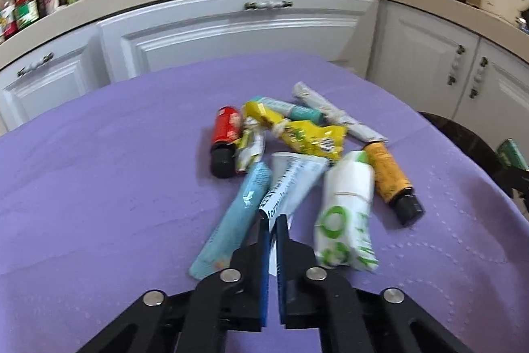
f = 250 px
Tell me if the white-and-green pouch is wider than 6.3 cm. nope
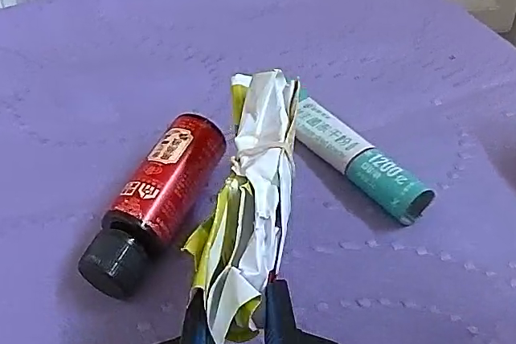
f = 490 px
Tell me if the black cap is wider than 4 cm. nope
